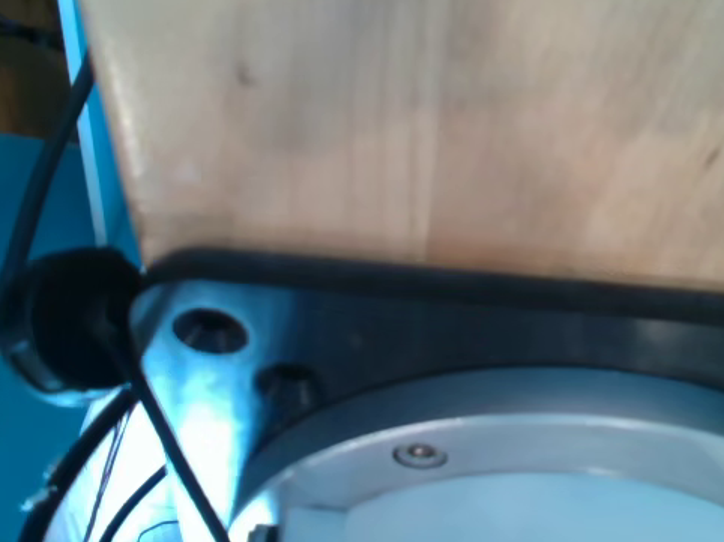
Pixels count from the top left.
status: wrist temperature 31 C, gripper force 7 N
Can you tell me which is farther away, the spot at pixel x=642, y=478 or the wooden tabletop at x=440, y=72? the spot at pixel x=642, y=478
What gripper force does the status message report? 7 N
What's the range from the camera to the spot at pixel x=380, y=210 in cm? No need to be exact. 12 cm
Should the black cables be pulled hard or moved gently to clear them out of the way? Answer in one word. Gently
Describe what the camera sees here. A pale wooden surface fills the upper part of the view, with a dark-edged metal plate and a curved grey ring below it. Black cables run down the left side past a round black part, against a bright blue background.
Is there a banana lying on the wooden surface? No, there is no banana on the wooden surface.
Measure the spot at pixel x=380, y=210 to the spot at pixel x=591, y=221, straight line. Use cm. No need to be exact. 3 cm
